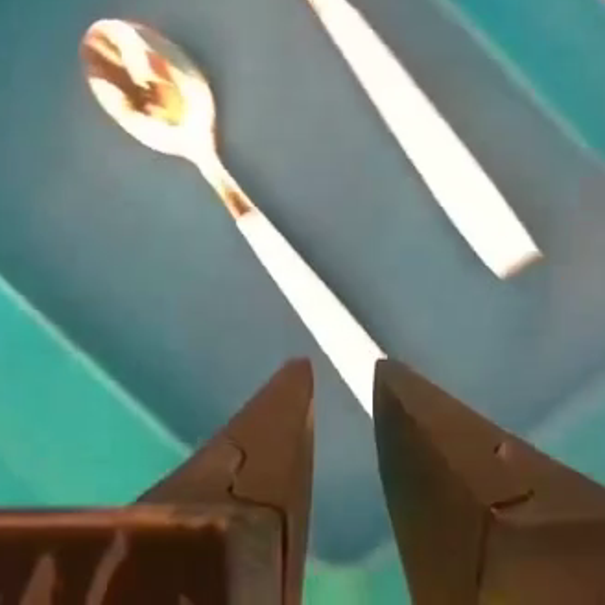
required lateral move for the spoon near (146,80): left
Gripper-view vertical move to the spoon near (146,80): up
